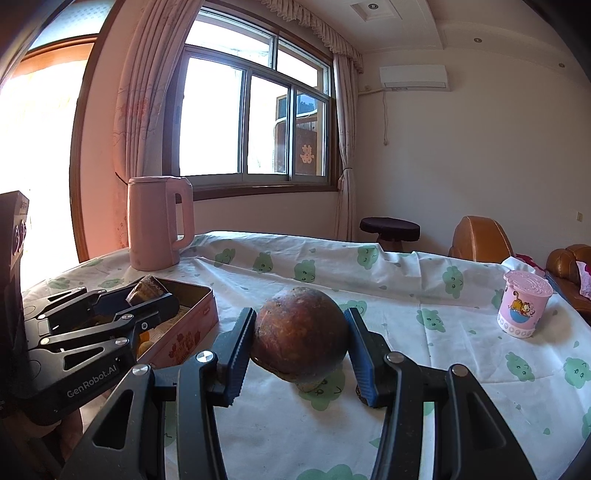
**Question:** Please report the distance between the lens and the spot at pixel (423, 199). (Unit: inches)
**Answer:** The depth is 82.7 inches.

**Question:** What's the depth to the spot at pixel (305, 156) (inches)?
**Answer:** About 81.5 inches from the camera.

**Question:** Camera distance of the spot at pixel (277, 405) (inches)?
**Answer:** The camera is 6.8 inches from the spot at pixel (277, 405).

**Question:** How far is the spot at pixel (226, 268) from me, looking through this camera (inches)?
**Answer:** I'd estimate 17.9 inches.

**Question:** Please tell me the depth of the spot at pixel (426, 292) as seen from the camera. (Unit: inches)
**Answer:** It's about 13.7 inches away.

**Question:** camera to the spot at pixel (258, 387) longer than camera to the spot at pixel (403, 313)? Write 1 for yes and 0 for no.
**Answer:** 0

